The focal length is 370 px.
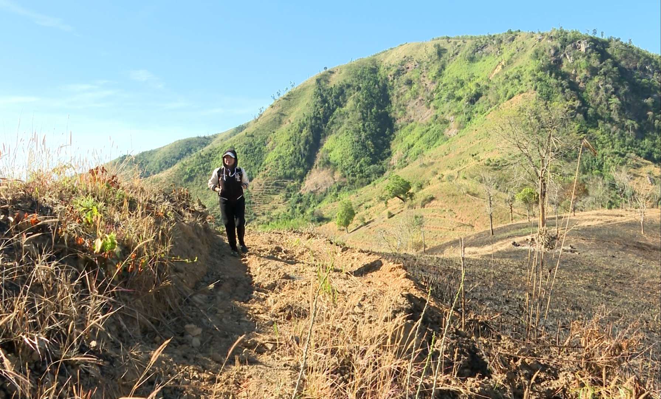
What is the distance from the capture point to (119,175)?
14.2 feet

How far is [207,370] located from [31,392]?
37.0 inches

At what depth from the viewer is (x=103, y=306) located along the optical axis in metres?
2.42

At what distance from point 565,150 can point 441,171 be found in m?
57.6

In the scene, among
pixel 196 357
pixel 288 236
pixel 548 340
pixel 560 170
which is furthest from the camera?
pixel 560 170

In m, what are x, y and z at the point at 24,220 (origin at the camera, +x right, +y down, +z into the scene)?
(-2.12, 0.14, 2.58)

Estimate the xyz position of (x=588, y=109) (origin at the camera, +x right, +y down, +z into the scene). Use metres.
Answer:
(49.66, -17.30, 71.94)

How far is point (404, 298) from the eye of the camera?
3.39m

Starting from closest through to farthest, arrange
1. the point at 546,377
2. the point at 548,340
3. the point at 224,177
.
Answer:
1. the point at 546,377
2. the point at 548,340
3. the point at 224,177

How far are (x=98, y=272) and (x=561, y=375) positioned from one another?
3.86 meters

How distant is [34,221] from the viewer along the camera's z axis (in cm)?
261

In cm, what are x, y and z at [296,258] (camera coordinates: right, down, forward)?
(-46, 80, 504)

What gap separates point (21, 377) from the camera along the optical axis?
1.73 meters

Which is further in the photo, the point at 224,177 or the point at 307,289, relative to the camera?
the point at 224,177

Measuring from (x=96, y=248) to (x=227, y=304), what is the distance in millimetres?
1219

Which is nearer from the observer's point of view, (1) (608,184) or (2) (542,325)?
(2) (542,325)

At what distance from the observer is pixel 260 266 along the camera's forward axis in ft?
14.4

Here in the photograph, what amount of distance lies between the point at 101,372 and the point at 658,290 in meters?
14.4

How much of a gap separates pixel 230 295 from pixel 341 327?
132 centimetres

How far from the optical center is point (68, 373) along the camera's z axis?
6.41ft

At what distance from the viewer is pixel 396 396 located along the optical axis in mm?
2312

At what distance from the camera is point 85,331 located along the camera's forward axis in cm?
215

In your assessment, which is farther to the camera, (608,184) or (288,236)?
(608,184)
